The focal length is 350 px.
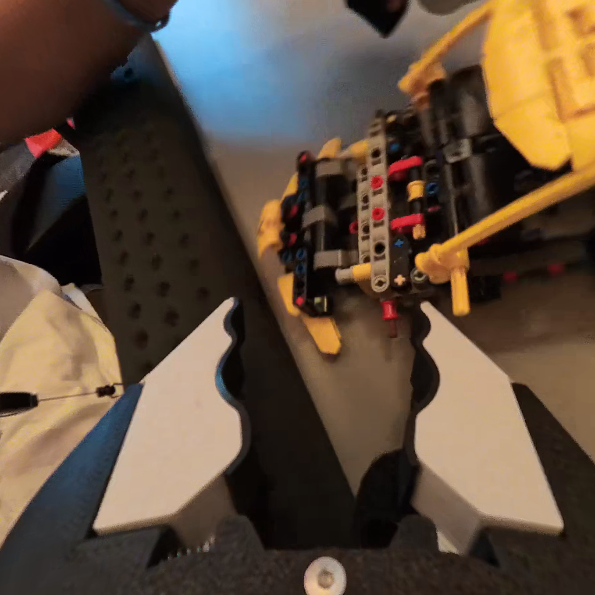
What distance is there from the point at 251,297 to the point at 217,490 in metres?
0.135

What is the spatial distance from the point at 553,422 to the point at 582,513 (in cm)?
2.2

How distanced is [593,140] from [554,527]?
0.281ft

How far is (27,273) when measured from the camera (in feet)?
0.962

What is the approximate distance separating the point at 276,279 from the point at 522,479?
0.160m

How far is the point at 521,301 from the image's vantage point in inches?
5.39

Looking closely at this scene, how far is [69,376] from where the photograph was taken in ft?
0.773

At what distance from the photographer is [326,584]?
0.048 m

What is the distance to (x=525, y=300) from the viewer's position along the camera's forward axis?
136 millimetres

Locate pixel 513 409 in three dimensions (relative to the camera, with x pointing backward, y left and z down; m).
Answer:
(-0.075, -0.050, 0.026)

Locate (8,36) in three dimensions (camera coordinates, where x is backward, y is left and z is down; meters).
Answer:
(-0.270, 0.184, -0.164)

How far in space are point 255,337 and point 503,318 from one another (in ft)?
0.375

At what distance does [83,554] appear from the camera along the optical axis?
5.5 cm

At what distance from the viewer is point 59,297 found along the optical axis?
290mm

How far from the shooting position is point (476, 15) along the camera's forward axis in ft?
0.416

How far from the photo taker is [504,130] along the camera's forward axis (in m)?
0.096

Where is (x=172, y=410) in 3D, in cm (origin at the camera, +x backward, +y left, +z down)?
(-8.3, 2.9, 2.7)
